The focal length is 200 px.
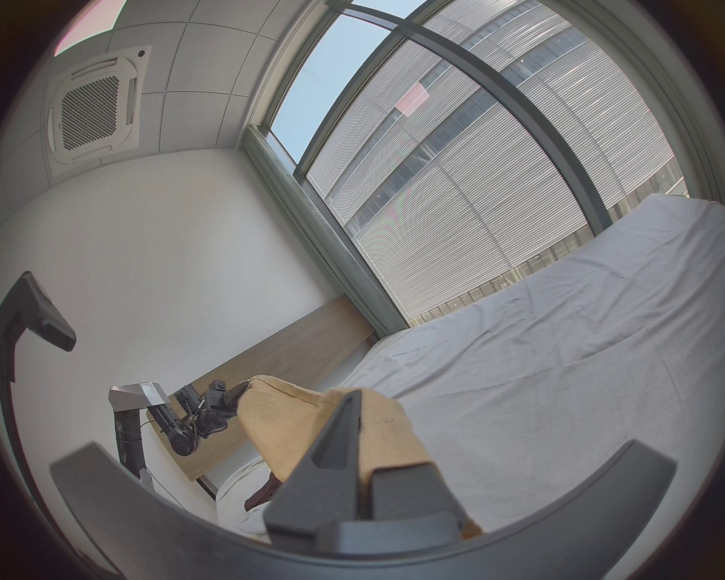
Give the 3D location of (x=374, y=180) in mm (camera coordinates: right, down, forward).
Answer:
(88, -780, 1277)

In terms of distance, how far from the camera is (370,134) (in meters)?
1.156

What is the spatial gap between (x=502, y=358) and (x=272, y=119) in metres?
2.732

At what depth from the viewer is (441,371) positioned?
0.627 meters

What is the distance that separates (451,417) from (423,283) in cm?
100.3

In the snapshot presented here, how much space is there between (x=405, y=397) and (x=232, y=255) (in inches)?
54.27

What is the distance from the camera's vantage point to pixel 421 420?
1.523ft

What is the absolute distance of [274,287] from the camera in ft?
4.326

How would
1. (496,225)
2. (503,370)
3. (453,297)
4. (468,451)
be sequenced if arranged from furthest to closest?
(453,297) → (496,225) → (503,370) → (468,451)

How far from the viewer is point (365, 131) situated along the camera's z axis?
1165 millimetres

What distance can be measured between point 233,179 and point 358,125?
4.089 feet

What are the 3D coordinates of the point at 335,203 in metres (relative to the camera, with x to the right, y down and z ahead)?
(-0.219, -0.731, 1.558)

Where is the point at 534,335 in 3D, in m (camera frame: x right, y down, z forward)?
(0.494, 0.129, 0.442)

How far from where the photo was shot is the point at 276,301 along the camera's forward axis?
1.283 m

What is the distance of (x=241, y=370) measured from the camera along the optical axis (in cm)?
90.3

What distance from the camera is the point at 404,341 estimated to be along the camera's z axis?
115.1cm

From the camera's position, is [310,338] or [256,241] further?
[256,241]

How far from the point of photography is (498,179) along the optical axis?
837mm

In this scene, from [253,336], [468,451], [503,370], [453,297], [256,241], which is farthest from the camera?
[256,241]

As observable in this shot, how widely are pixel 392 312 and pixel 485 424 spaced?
1102 mm

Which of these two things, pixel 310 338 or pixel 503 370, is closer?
pixel 503 370

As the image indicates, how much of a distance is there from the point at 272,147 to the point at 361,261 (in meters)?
1.525

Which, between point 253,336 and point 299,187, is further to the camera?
point 299,187
